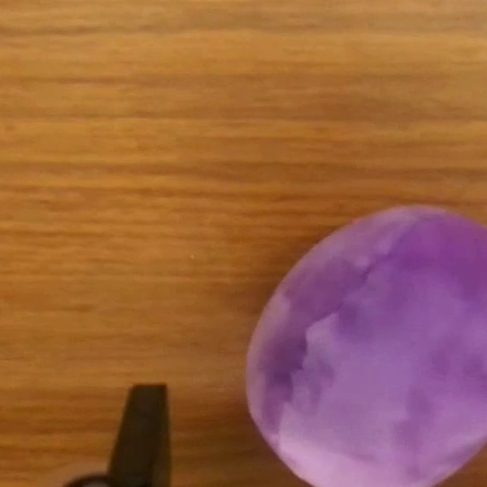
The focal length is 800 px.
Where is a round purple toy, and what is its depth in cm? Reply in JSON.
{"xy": [399, 357], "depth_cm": 17.1}
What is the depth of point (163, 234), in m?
0.217
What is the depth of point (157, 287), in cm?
22.1
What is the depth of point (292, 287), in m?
0.187
